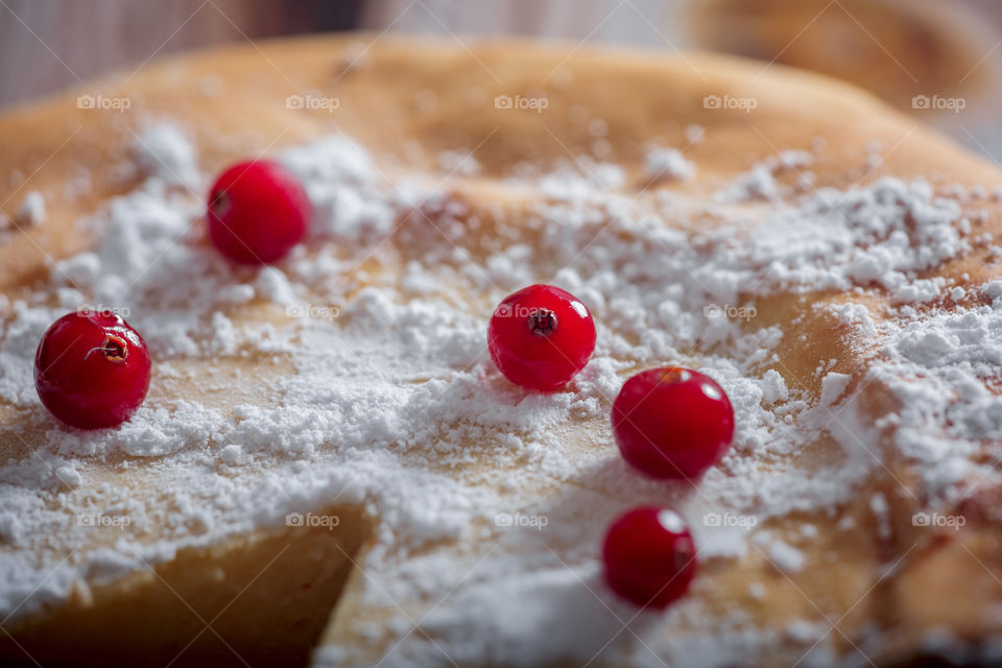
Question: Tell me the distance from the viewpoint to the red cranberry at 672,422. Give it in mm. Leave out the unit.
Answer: 133

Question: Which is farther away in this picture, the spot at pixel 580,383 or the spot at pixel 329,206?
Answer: spot at pixel 329,206

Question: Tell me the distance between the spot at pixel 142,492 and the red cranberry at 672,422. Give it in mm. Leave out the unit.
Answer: 55

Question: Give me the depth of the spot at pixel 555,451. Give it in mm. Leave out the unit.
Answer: 141

